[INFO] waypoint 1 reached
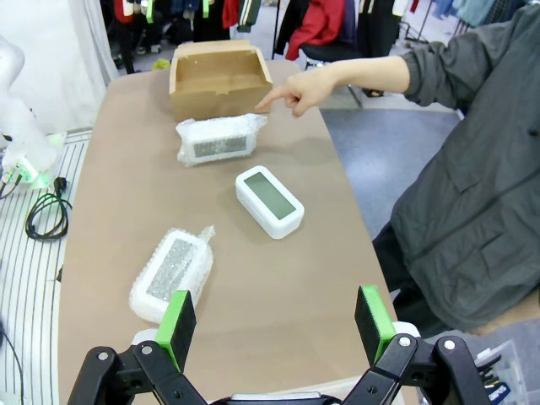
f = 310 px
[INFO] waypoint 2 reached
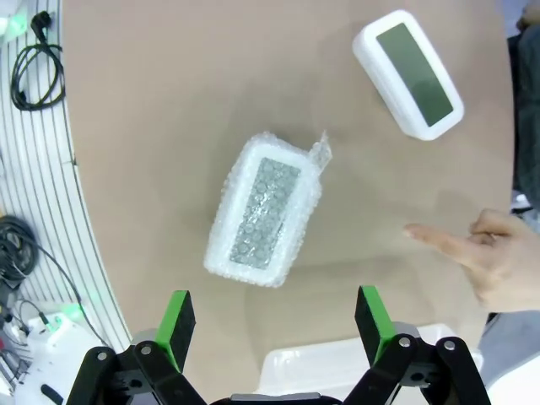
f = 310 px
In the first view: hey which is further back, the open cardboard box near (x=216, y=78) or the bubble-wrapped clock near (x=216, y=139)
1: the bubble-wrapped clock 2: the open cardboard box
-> 2
